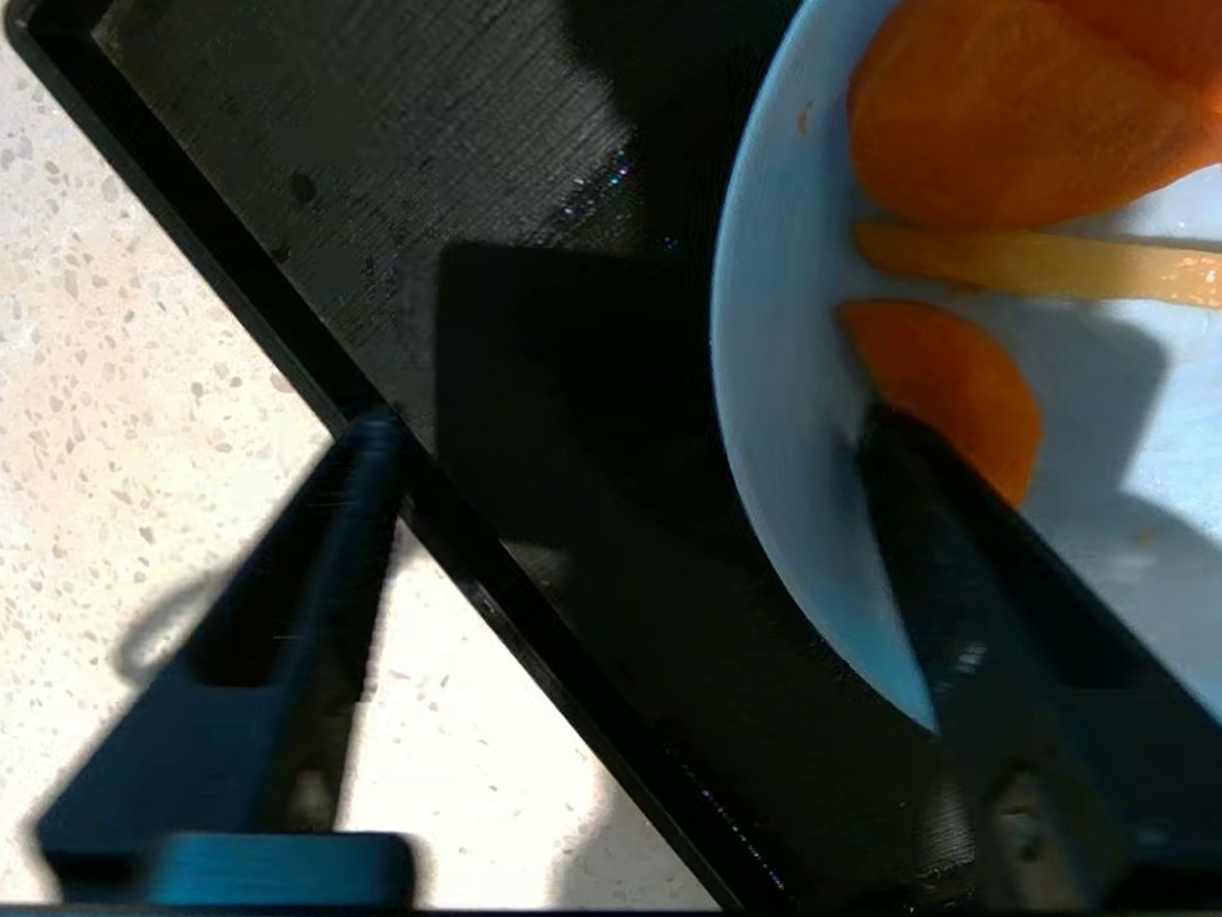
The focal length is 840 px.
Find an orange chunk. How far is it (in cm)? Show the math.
Pixel: (948, 382)
Endpoints: (855, 302), (1037, 449)
Span in pixels = √((1037 - 855)² + (449 - 302)²) = 234 px
Physical span ≈ 3.8 cm
Distance = focal length · physical span / span in pixels = 840 · 3.8 / 234 = 13.6 cm
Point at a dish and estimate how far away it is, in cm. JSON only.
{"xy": [1156, 543], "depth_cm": 13.8}
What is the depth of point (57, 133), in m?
0.173
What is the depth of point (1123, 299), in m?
0.126
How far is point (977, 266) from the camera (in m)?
0.127
